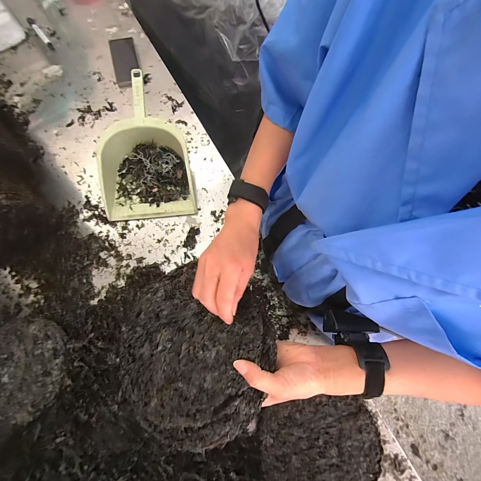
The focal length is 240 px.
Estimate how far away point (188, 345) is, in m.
0.302
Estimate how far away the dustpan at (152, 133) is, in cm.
58.1
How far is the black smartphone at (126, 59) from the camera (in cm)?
69.6
